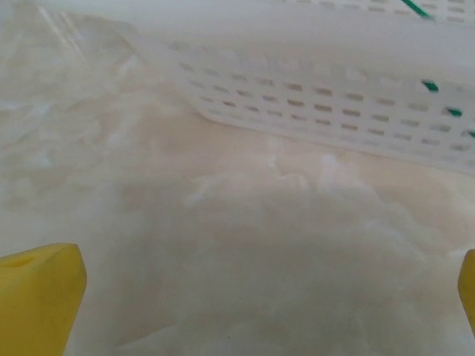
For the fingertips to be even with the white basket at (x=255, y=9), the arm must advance 2.2 centimetres.
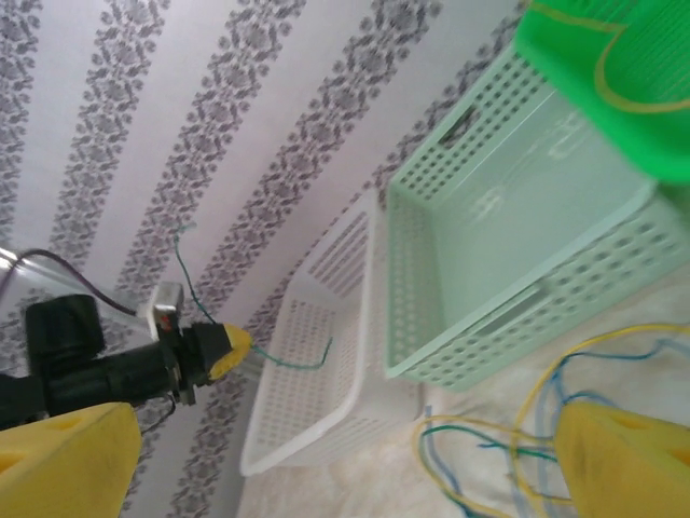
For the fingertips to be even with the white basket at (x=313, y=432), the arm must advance 22.3 centimetres.
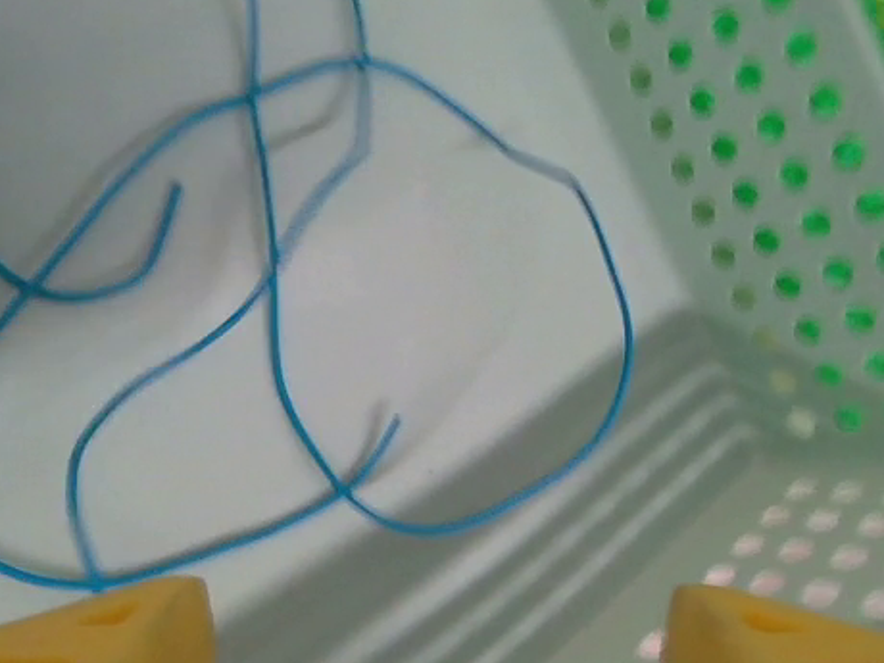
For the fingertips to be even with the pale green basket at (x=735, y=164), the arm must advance 14.8 centimetres.
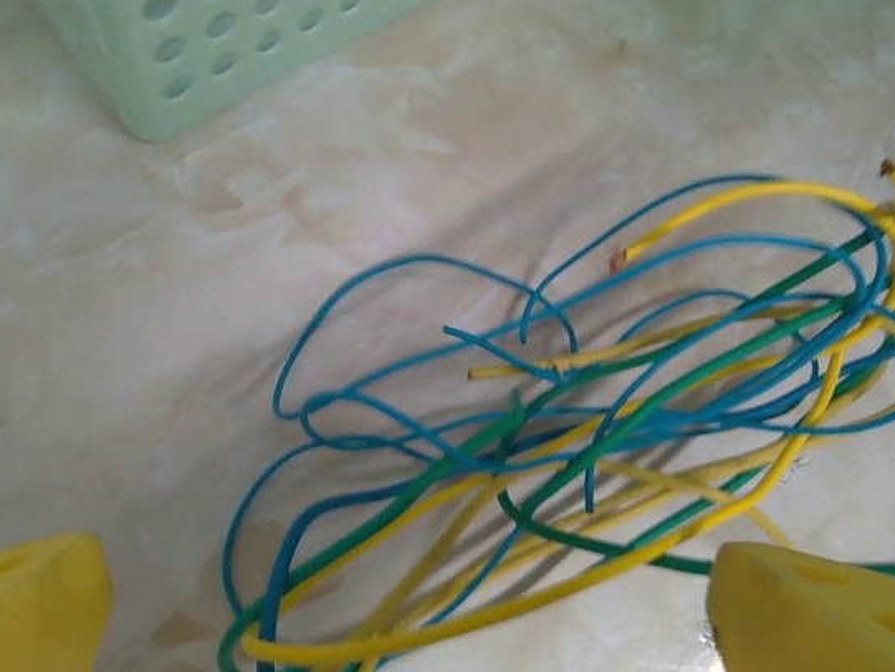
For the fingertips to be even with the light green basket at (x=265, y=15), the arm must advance 12.5 centimetres.
